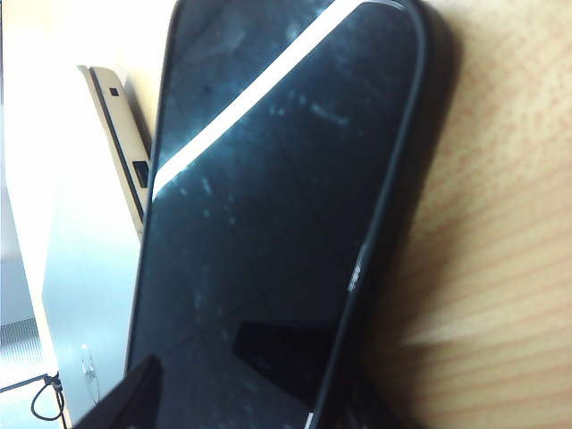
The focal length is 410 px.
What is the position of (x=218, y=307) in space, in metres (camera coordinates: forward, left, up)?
(0.102, 0.018, -0.024)

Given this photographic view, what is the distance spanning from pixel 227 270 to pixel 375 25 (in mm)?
62

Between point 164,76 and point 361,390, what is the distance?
3.69 inches

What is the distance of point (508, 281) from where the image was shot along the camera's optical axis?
6.7 cm

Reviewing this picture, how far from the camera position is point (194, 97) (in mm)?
103

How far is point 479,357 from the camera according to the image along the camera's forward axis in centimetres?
7.3

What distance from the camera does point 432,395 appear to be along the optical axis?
0.082 metres

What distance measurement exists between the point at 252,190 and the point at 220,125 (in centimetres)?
1.9

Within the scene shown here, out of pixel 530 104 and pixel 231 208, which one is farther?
pixel 231 208

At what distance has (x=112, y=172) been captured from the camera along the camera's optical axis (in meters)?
0.165

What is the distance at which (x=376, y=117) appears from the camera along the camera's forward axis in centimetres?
6.7

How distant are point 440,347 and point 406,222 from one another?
2.5 centimetres

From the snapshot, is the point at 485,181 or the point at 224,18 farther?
the point at 224,18

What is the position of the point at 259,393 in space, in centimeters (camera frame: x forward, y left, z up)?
(9.2, 0.7, -4.1)

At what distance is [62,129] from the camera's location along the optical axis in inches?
8.15

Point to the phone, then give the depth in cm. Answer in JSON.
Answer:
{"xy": [276, 214], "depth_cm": 8.5}

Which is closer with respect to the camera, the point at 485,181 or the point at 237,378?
the point at 485,181

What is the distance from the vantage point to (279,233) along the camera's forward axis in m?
0.085
